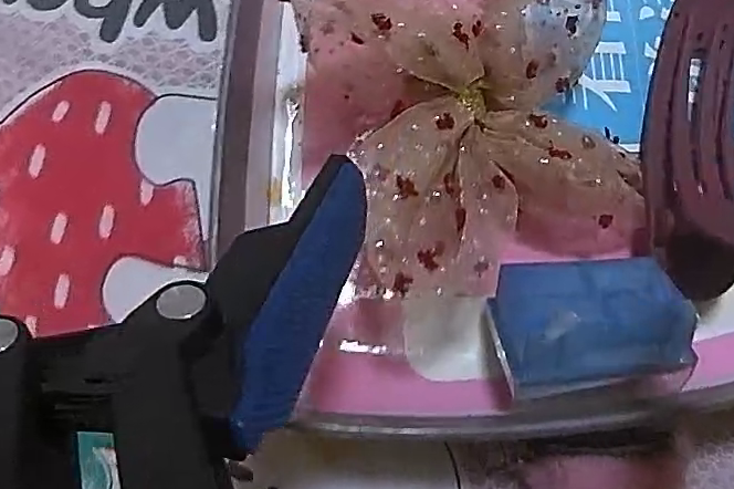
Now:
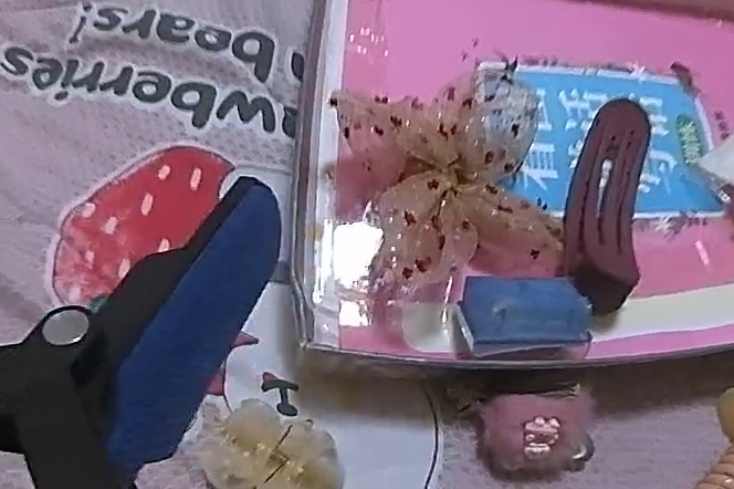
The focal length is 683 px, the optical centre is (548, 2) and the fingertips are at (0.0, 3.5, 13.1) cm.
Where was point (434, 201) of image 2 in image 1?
[448, 150]
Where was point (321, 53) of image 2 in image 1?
out of view
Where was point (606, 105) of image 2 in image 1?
out of view
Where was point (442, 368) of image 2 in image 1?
[471, 430]
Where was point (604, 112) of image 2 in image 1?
out of view
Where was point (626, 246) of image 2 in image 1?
[730, 191]
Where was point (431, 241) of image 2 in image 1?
[444, 218]
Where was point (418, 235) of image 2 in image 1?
[422, 209]
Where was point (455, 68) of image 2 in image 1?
out of view
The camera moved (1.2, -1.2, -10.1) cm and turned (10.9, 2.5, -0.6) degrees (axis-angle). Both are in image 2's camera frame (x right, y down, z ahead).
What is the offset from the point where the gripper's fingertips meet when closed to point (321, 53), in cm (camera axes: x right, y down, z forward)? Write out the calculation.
Match in image 1: out of view, so can't triangulate
Estimated depth ≈ 29.4 cm
Right of the camera ≈ -10.2 cm
Down from the camera ≈ 2.3 cm
Offset = (right, down, depth) - fingertips = (-10.2, 2.3, 29.4) - (0.0, 3.5, 13.1) = (-10.2, -1.2, 16.3) cm
Is that point where the fingertips would close? no
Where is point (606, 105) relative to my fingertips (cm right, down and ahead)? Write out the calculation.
Match in image 1: out of view, so can't triangulate
Estimated depth ≈ 32.5 cm
Right of the camera = (x - centre x) * depth / focal length = (606 - 548) * 32.5 / 683 = 2.8 cm
Down from the camera = (y - centre y) * depth / focal length = (105 - 2) * 32.5 / 683 = 4.9 cm
Offset = (right, down, depth) - fingertips = (2.8, 4.9, 32.5) - (0.0, 3.5, 13.1) = (2.8, 1.4, 19.4) cm
Is that point where the fingertips would close? no
